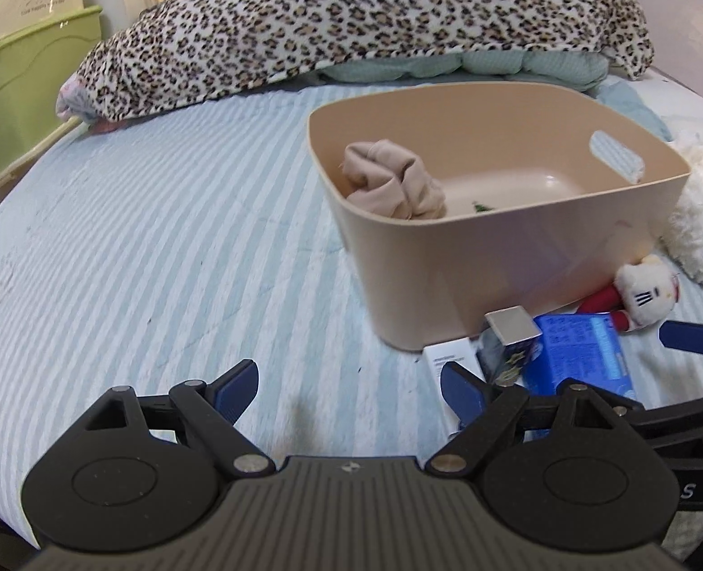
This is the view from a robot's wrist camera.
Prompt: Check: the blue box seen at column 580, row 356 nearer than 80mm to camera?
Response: Nope

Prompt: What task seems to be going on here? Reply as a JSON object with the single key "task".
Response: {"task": "putting small items from the bed into a bin"}

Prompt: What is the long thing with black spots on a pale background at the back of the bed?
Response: It looks like a leopard-print blanket or pillow.

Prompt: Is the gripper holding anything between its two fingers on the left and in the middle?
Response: No, the gap between them is empty.

